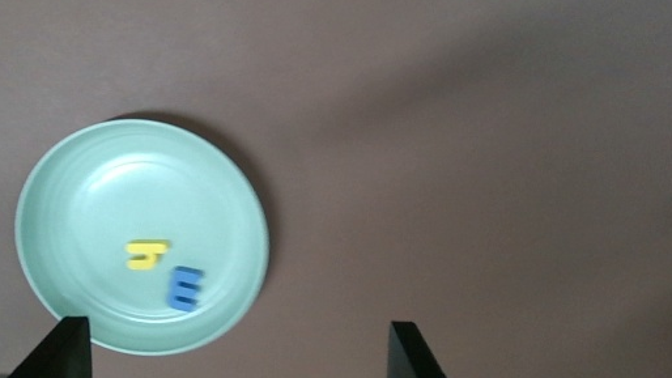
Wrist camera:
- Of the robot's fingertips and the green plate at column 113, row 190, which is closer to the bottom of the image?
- the robot's fingertips
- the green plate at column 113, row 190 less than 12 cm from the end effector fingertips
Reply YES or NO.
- NO
